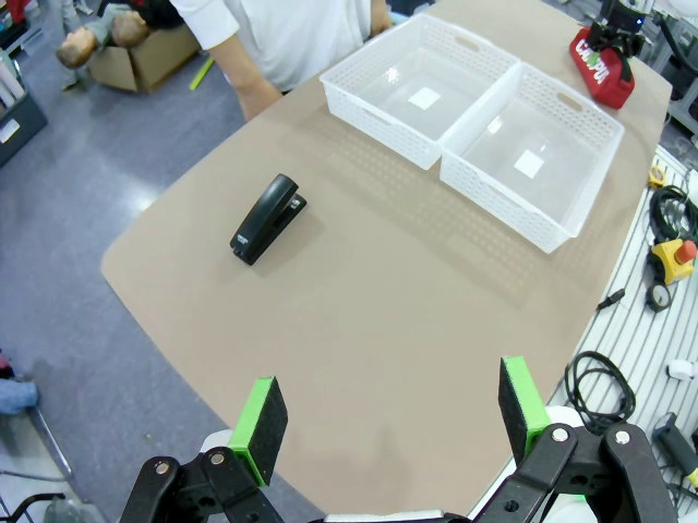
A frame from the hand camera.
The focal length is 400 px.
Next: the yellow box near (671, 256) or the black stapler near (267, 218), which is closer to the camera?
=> the black stapler
